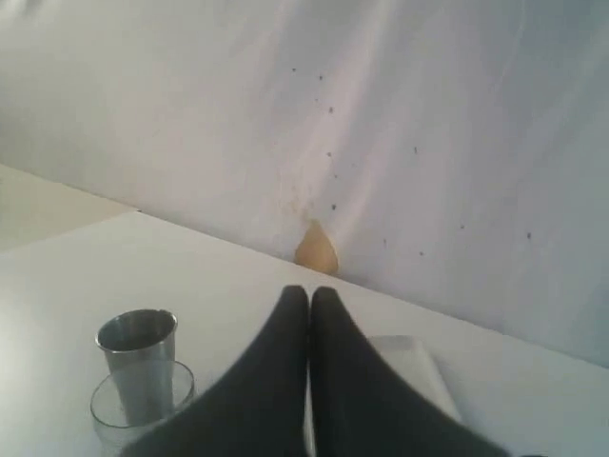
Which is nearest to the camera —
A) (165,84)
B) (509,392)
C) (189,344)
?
(509,392)

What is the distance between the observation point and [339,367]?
0.080m

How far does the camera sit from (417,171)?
0.766m

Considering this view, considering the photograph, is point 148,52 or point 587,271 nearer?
point 587,271

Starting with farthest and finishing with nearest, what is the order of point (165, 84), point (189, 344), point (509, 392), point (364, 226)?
point (165, 84) > point (364, 226) > point (189, 344) > point (509, 392)

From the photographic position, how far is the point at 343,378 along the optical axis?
0.077 meters

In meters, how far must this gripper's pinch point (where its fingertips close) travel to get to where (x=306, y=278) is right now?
0.800

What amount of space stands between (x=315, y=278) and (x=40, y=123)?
1.096 meters

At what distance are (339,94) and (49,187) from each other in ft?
3.780

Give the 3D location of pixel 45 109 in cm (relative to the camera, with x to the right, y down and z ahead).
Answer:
(-78.6, -29.7, 144.2)

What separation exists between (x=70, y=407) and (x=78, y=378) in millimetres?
59

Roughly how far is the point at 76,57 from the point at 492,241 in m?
1.155

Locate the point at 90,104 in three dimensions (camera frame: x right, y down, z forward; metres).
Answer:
(-0.581, -0.279, 1.292)

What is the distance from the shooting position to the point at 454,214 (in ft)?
2.436

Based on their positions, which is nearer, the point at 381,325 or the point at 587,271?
the point at 587,271

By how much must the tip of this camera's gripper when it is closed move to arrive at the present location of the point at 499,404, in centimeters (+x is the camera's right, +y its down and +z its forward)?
(24.2, 21.2, 47.0)

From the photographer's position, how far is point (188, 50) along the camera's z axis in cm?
101.4

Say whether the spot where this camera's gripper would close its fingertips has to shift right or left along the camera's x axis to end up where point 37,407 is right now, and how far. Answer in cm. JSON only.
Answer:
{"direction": "left", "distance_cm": 31.8}

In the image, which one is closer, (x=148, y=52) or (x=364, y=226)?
(x=364, y=226)

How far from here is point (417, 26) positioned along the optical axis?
707 mm

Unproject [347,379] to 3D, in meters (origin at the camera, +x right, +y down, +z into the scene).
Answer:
(0.007, 0.028, 0.076)

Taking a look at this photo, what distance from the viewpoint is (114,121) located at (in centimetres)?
124.0

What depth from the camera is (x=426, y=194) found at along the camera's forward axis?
765 millimetres

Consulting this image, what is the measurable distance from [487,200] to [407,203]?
0.131m

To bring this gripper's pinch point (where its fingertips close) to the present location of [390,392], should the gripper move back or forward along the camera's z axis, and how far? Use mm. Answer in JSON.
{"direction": "back", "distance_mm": 48}

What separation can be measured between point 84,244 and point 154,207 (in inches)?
8.12

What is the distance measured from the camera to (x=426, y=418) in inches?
2.55
